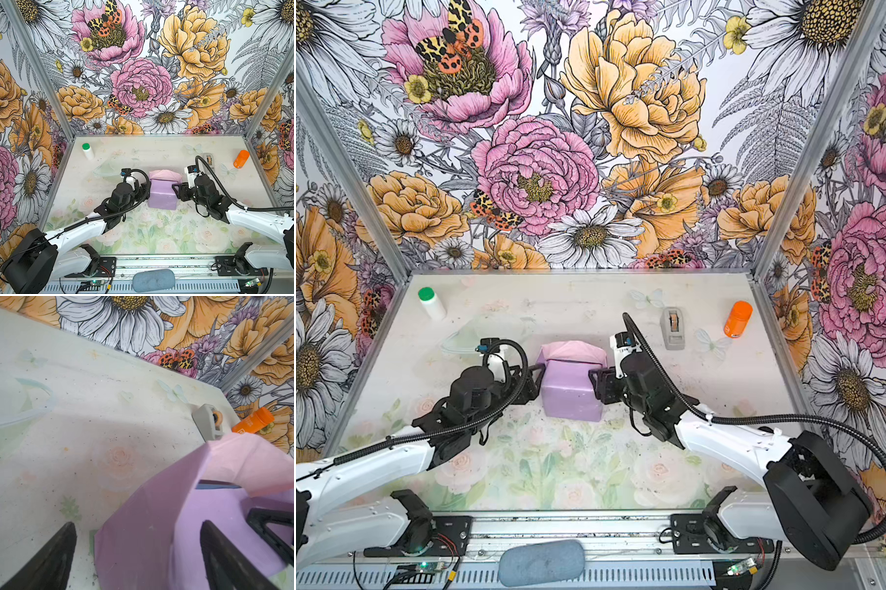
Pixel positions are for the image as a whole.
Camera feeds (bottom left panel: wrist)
how far to the gift box seen at (215, 485) from the fingertips
Answer: 0.106m
